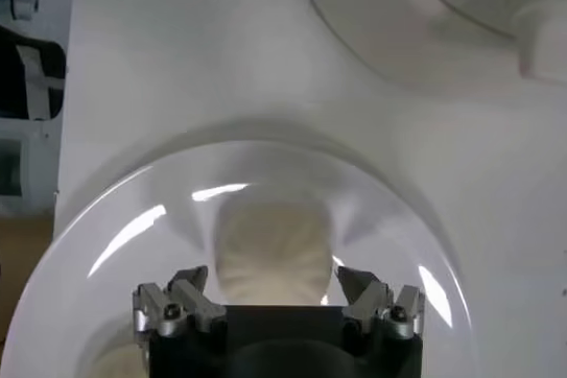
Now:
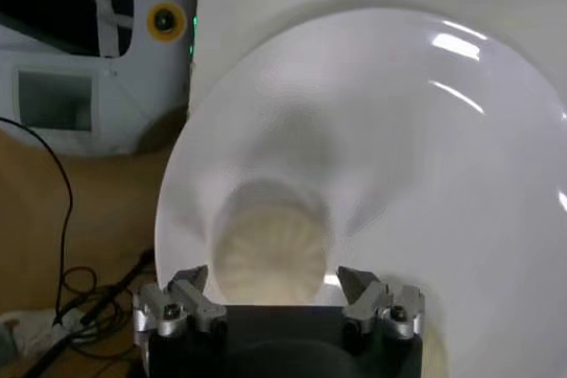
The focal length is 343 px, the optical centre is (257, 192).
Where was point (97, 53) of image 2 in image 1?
[26, 116]
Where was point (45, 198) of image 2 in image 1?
out of view
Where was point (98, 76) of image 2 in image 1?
[28, 139]
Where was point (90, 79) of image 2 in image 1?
[19, 142]
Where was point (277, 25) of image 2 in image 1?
[145, 148]
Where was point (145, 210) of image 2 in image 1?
hidden
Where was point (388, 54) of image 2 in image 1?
[253, 184]
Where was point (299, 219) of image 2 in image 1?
hidden
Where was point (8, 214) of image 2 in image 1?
out of view
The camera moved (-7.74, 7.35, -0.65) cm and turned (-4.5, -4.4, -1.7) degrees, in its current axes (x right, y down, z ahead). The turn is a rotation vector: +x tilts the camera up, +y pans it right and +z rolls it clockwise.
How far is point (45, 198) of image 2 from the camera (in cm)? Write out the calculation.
Match in image 1: out of view, so can't triangulate
Depth ≈ 103.1 cm
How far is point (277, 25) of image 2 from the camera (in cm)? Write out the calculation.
Match in image 1: (145, 148)
Lens distortion: small
Without the rotation = (145, 148) rotated by (4.5, 4.4, 1.7) degrees = (174, 119)
Parallax in x = 174 − 277 = -103 px
Pixels from centre = 174 − 257 = -83 px
Depth = (focal length × move right − pixels from centre × move ahead) ÷ parallax = (343 × (-7.74) − (-83) × (-0.65)) ÷ (-103) = (-2654.82 − 53.95) ÷ (-103) = -2708.77 ÷ (-103) = 26.3 cm
